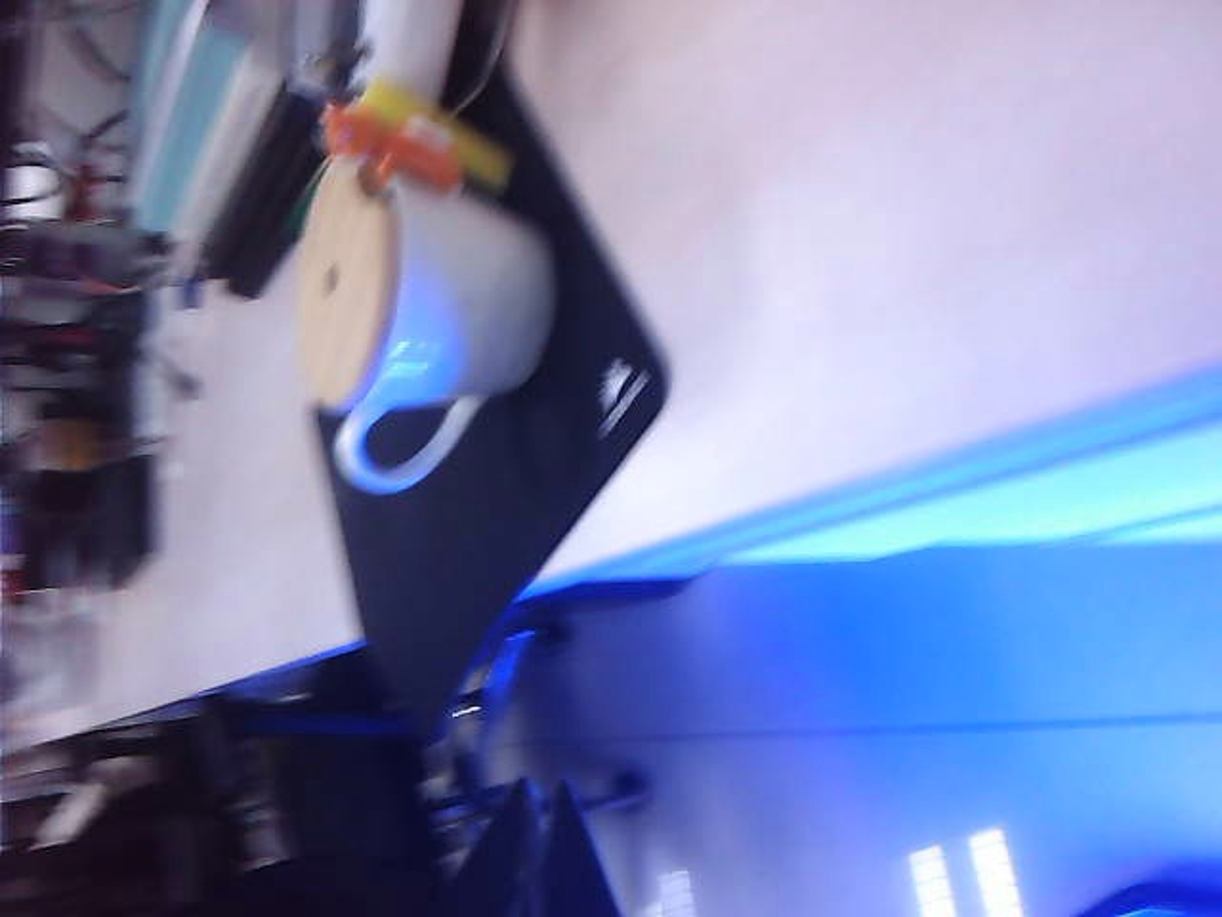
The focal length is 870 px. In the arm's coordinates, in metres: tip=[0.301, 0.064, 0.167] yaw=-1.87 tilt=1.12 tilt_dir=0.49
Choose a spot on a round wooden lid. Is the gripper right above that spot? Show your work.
Round wooden lid: at (350, 258)
Spot straight below the gripper: (1181, 704)
Offset right in the picture ~ -0.238 m
Offset up in the picture ~ 0.142 m
Picture right, in the arm's axes = (cos(yaw), sin(yaw)) = (cos(-1.87), sin(-1.87)) = (-0.295, -0.956)
Picture up, in the arm's axes = (-sin(yaw), cos(yaw)) = (0.956, -0.295)
Move = offset right * picture right + offset up * picture up = -0.238 * (-0.295, -0.956) + 0.142 * (0.956, -0.295) = (0.206, 0.186) m
Target = tip + move = (0.301, 0.064) + (0.206, 0.186) = (0.507, 0.250) m
Length of the move = sqrt(0.206**2 + 0.186**2) = 0.278 m
Lined up (within 0.02 m)? 0.278 >= 0.02, so no
